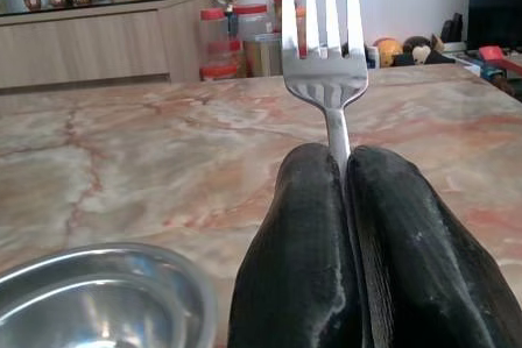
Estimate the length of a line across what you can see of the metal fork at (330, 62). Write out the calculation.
Actual size ≈ 2.3 cm
Edge pixels: (284, 68), (365, 59)
Apparent size = √((365 - 284)² + (68 - 59)²) = 81 px
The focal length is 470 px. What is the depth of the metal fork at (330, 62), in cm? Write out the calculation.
Depth = focal length × actual size / apparent size = 470 × 2.3 / 81 = 13.3 cm
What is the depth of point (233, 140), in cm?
63.2
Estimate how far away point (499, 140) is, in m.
0.552
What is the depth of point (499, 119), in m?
0.621
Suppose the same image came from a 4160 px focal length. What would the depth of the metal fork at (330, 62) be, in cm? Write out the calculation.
Depth = focal length × actual size / apparent size = 4160 × 2.3 / 81 = 118.1 cm
